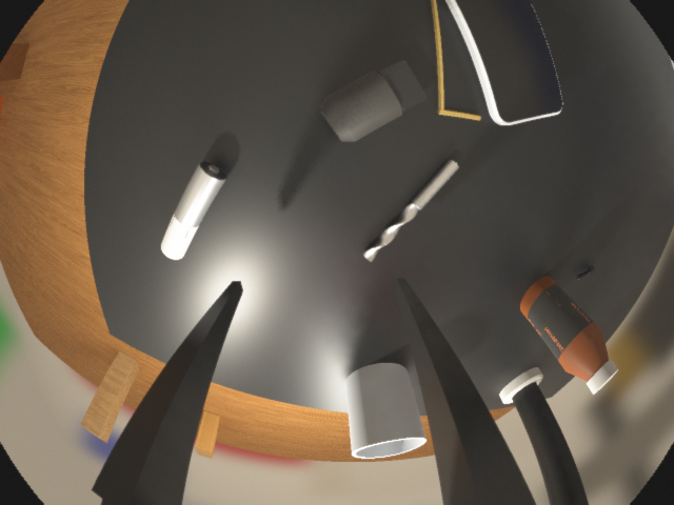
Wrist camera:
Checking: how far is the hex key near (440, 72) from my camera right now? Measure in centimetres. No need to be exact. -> 10 cm
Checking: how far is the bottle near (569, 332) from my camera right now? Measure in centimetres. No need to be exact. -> 13 cm
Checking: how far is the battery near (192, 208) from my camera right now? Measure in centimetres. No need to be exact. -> 12 cm
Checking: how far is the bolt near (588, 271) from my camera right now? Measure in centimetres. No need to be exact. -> 18 cm
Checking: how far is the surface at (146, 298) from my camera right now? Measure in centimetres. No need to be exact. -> 17 cm
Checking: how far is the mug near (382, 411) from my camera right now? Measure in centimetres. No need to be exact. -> 17 cm
